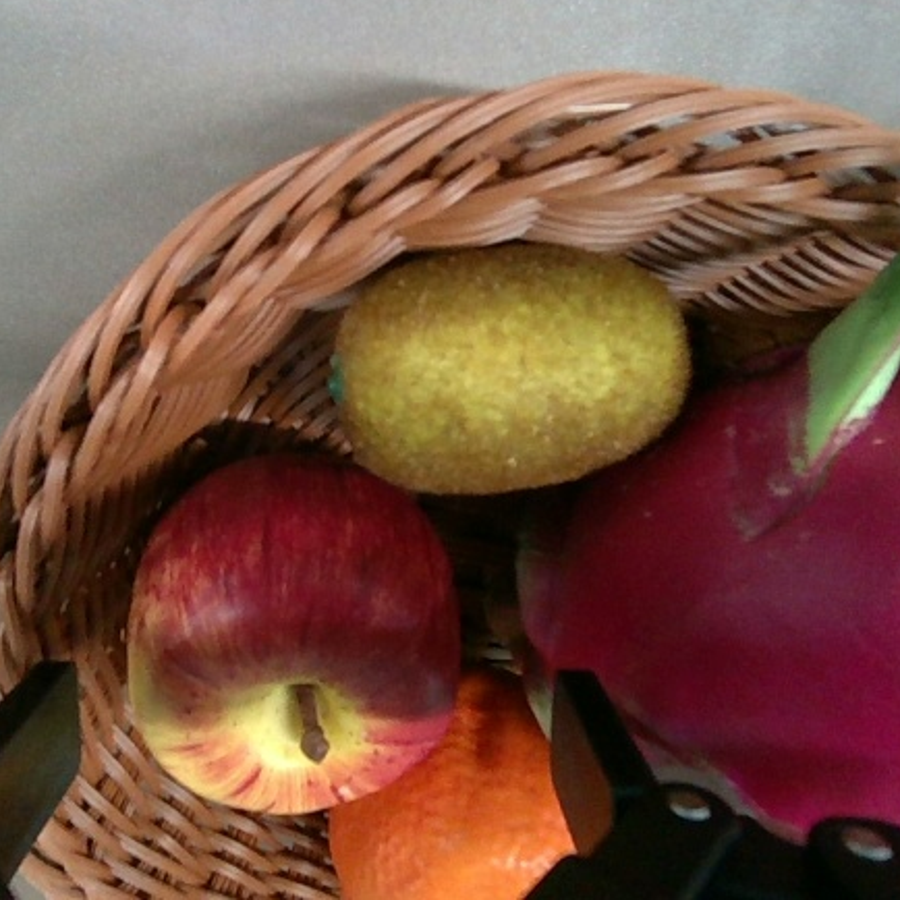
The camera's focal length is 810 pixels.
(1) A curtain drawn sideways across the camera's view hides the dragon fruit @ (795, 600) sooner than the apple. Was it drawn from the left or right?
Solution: right
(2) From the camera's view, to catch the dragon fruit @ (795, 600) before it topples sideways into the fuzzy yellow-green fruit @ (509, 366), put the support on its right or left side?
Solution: left
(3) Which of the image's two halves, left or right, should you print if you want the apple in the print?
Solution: left
